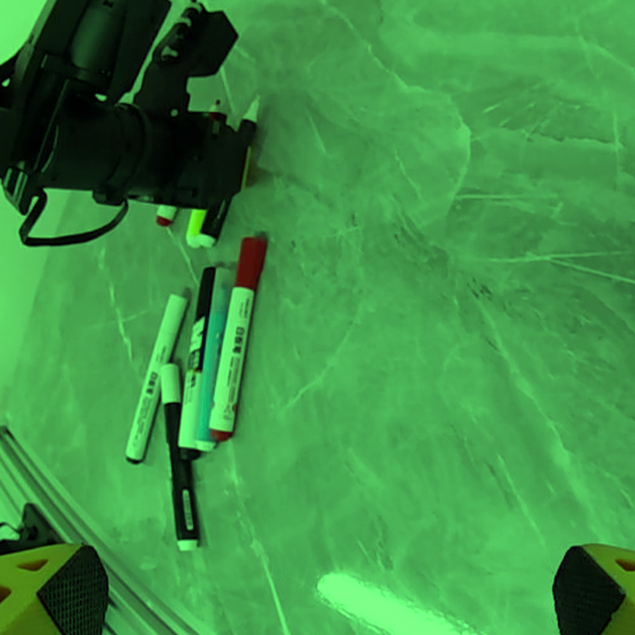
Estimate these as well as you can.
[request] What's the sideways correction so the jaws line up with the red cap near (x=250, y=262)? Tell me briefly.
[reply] 56 mm left, roughly.
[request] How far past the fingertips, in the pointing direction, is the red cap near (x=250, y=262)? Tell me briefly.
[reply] 299 mm in the pointing direction.
